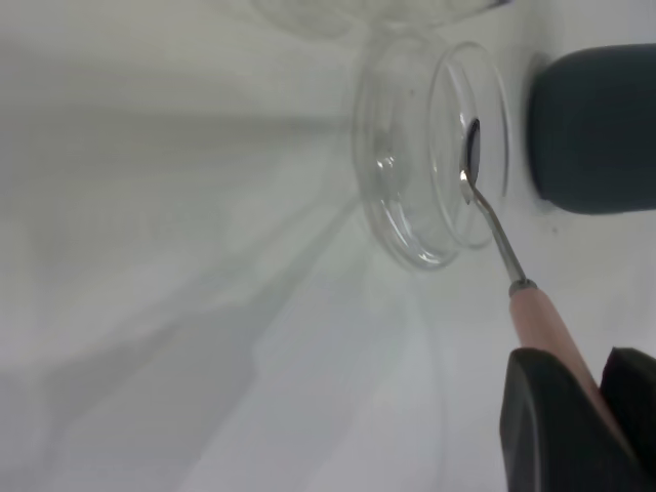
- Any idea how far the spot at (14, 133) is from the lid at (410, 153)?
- 15.2 centimeters
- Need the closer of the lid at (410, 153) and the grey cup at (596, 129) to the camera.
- the lid
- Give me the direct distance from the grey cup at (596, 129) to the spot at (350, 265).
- 18.1 centimeters
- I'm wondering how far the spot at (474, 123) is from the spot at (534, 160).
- 7.5 centimeters
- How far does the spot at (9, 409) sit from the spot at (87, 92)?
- 6.5 centimeters
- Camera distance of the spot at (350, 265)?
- 21.0 centimeters
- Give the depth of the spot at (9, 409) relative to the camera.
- 11.8 centimeters
